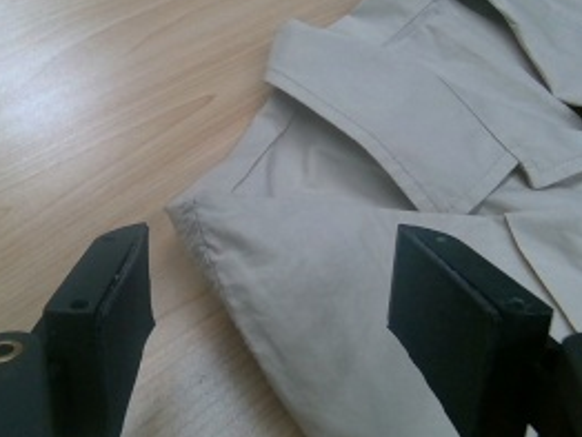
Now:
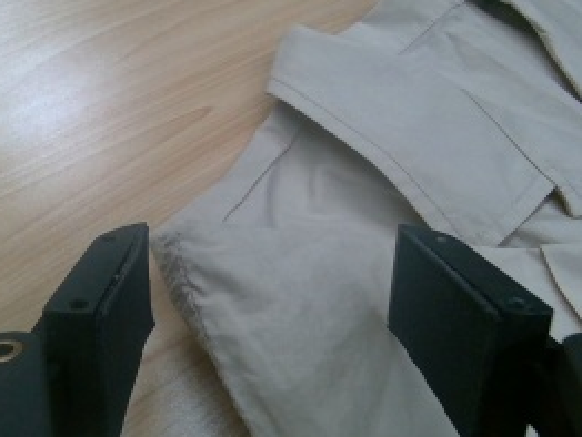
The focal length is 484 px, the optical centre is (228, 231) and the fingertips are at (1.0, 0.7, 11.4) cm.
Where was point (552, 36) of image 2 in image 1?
[521, 27]
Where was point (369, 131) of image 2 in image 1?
[356, 115]
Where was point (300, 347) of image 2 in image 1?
[301, 293]
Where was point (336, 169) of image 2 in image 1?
[326, 148]
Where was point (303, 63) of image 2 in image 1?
[296, 54]
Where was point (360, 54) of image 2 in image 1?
[349, 46]
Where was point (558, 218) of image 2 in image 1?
[521, 190]
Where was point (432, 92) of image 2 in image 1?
[412, 79]
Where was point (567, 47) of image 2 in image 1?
[535, 38]
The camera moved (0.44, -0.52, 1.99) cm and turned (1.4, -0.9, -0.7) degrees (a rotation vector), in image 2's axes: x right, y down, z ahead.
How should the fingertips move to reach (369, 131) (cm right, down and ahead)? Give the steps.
Same point in image 1: (356, 115)
Lens distortion: small
With the camera's turn undone = (356, 115) rotated by (-1.4, 0.9, 0.7) degrees = (365, 129)
Disparity in x = 365 - 369 = -4 px, too small to triangulate
Estimated depth ~ 15.0 cm
Right of the camera = (x - centre x) * depth / focal length = (369 - 228) * 15.0 / 484 = 4.4 cm
Down from the camera = (y - centre y) * depth / focal length = (131 - 231) * 15.0 / 484 = -3.1 cm
Offset = (right, down, depth) - fingertips = (4.4, -3.1, 15.0) - (1.0, 0.7, 11.4) = (3.4, -3.8, 3.6) cm
If I closed now, would that point be between the fingertips? no
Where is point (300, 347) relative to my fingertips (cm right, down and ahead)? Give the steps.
Same point in image 1: (301, 293)
Lens distortion: small
With the camera's turn undone = (301, 293) rotated by (-1.4, 0.9, 0.7) degrees = (308, 306)
Disparity in y = 306 - 347 = -41 px
Pixels from centre = 306 - 231 = 75 px
Depth = (focal length * move down - pixels from centre * move ahead) / disparity = (484 * (-0.52) - 75 * 1.99) / (-41) = (-251.68 - 149.25) / (-41) = -400.93 / (-41) = 9.8 cm
Right of the camera = (x - centre x) * depth / focal length = (300 - 228) * 9.8 / 484 = 1.5 cm
Down from the camera = (y - centre y) * depth / focal length = (347 - 231) * 9.8 / 484 = 2.3 cm
Offset = (right, down, depth) - fingertips = (1.5, 2.3, 9.8) - (1.0, 0.7, 11.4) = (0.5, 1.6, -1.6) cm
If I closed now, would that point be between the fingertips? maybe
